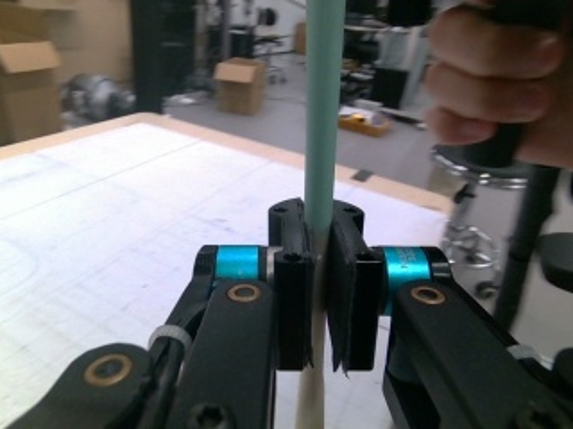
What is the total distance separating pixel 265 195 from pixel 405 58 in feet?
11.359

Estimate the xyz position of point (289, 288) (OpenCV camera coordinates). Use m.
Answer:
(0.000, 0.015, 0.078)

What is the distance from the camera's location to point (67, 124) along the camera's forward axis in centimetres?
221.0

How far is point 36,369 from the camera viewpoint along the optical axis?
0.751 feet

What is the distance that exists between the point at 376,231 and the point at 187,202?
0.210 metres

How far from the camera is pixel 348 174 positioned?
59.2 cm

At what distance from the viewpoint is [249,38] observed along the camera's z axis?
3959mm

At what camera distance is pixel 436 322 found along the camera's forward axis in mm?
64

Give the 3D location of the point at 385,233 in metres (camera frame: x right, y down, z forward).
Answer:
(0.107, 0.020, 0.424)

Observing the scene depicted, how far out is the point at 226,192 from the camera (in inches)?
18.19

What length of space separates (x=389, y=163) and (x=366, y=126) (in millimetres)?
540

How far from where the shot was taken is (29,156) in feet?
1.578

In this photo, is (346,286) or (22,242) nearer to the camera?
(346,286)

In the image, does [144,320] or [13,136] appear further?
[13,136]

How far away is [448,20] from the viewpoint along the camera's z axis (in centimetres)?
14.8

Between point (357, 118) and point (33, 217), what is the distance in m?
2.725

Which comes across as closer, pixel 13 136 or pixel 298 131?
pixel 13 136

